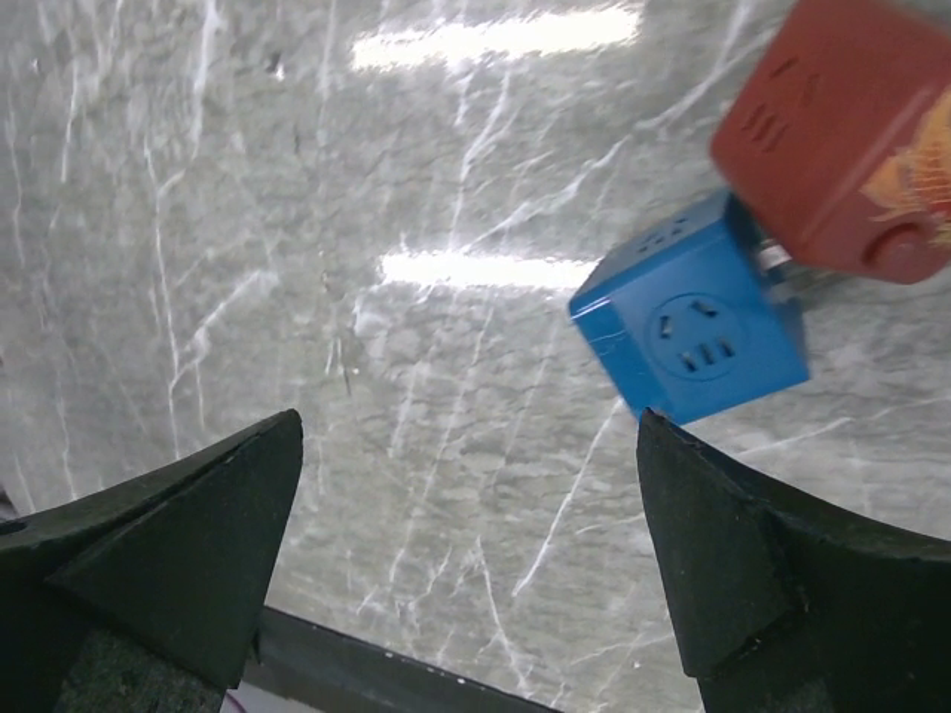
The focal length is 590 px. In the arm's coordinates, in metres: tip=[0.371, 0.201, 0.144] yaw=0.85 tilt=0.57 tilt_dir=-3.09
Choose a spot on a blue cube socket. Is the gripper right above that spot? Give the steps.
Blue cube socket: at (691, 330)
Spot straight below the gripper: (601, 270)
Error right in the image ~ 0.045 m
Error up in the image ~ 0.005 m (measured parallel to the ground, though from here the point appears below the landing spot)
Image right, in the arm's axes = (cos(yaw), sin(yaw)) = (cos(0.85), sin(0.85)) = (0.660, 0.751)
Image up, in the arm's axes = (-sin(yaw), cos(yaw)) = (-0.751, 0.660)
Move = error right * image right + error up * image up = 0.045 * (0.660, 0.751) + 0.005 * (-0.751, 0.660) = (0.026, 0.037) m
Goal = tip + move = (0.371, 0.201) + (0.026, 0.037) = (0.397, 0.238) m
Length of the move = sqrt(0.026**2 + 0.037**2) = 0.045 m
Lined up (within 0.02 m)? 0.045 >= 0.02, so no
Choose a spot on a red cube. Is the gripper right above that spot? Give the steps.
Red cube: at (847, 134)
Spot straight below the gripper: (601, 270)
Error right in the image ~ 0.074 m
Error up in the image ~ 0.067 m
Image right, in the arm's axes = (cos(yaw), sin(yaw)) = (cos(0.85), sin(0.85)) = (0.660, 0.751)
Image up, in the arm's axes = (-sin(yaw), cos(yaw)) = (-0.751, 0.660)
Move = error right * image right + error up * image up = 0.074 * (0.660, 0.751) + 0.067 * (-0.751, 0.660) = (-0.001, 0.100) m
Goal = tip + move = (0.371, 0.201) + (-0.001, 0.100) = (0.370, 0.301) m
Length of the move = sqrt((-0.001)**2 + 0.100**2) = 0.100 m
Lined up (within 0.02 m)? 0.100 >= 0.02, so no
